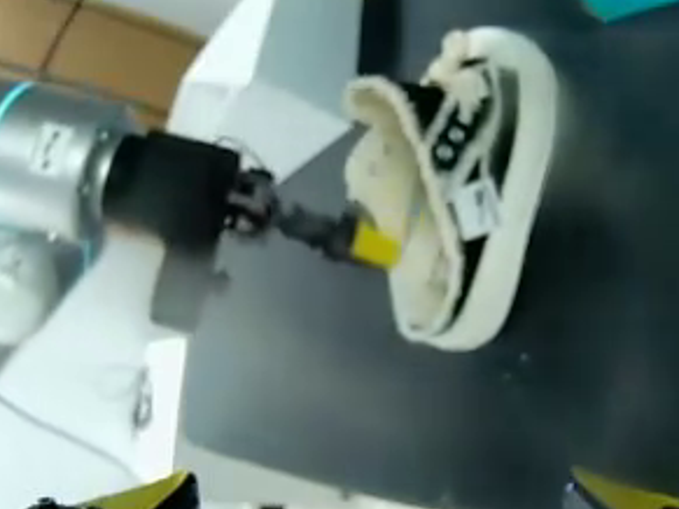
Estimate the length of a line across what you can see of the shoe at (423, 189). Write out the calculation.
True size ≈ 13.8 cm
Endpoints: (348, 189), (540, 189)
Size in pixels = 540 - 348 = 192 px
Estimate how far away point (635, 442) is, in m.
0.25
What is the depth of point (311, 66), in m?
0.54
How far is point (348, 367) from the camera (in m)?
0.46
